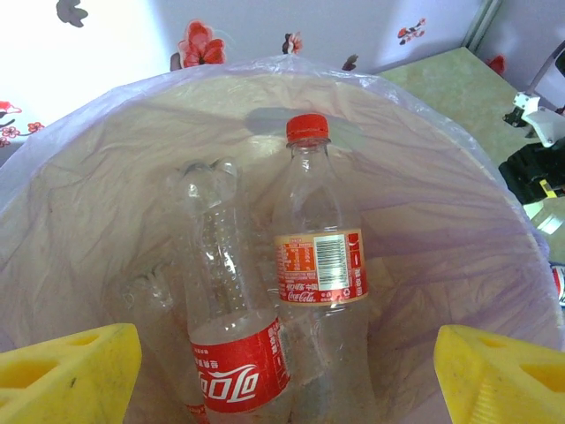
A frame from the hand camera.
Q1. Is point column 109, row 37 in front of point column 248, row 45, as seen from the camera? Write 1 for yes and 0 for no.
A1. 1

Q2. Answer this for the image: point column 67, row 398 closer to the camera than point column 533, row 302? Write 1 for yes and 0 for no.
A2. 1

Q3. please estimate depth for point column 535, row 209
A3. 44.7 centimeters

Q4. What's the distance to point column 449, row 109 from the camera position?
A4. 64.2 centimeters

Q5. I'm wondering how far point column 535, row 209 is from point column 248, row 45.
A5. 47.3 centimeters

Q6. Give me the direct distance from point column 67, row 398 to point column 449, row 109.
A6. 71.3 centimeters

